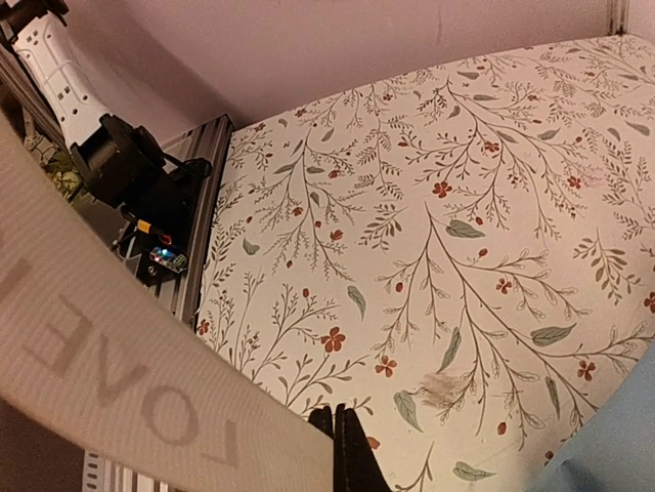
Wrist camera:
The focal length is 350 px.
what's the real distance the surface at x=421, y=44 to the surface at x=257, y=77 roughly 26.5 centimeters
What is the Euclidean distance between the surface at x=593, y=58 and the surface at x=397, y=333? roughly 46.4 centimeters
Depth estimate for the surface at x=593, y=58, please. roughly 34.2 centimeters
